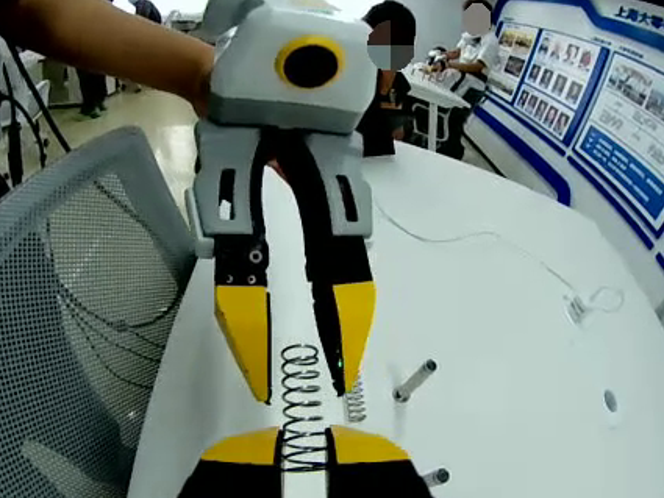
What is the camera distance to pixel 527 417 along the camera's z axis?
0.940ft

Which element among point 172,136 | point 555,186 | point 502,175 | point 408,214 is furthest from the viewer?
point 502,175

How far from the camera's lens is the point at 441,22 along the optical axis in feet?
11.81

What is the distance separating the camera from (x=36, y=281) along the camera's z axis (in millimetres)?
171

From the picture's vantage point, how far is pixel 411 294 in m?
0.39

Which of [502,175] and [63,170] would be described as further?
[502,175]

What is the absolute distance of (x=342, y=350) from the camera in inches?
5.19

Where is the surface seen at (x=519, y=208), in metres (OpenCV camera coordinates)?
(0.472, -0.109, 0.731)

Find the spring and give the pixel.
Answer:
(302, 411)

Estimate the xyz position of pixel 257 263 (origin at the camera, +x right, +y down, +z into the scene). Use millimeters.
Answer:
(-31, 6, 134)

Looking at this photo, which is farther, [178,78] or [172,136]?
[172,136]

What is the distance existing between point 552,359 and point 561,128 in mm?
3016

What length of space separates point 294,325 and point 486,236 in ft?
1.36

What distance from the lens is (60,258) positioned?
19.5 cm

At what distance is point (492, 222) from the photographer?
61.3cm

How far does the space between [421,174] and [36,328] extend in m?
0.70

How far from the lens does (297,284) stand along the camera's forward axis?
1.159 feet

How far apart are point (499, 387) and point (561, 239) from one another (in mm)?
569
